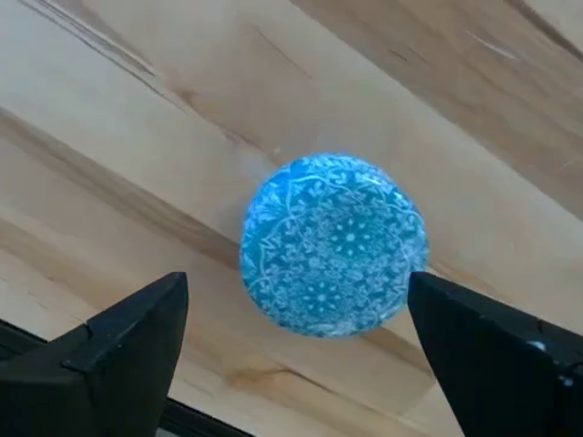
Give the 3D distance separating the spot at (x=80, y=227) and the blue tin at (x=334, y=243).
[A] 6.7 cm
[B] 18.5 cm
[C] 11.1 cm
C
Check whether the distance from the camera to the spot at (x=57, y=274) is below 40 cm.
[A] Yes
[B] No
A
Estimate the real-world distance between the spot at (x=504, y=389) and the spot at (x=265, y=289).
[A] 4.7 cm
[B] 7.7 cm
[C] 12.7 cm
B
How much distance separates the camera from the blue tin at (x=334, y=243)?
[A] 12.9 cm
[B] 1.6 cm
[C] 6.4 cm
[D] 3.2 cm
A
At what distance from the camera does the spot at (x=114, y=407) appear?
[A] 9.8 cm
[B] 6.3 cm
B
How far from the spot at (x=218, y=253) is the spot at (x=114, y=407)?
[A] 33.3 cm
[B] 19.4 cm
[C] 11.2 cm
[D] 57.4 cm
C
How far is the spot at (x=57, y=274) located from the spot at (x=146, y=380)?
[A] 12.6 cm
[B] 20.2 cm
A
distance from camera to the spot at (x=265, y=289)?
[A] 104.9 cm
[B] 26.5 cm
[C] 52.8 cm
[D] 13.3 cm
D
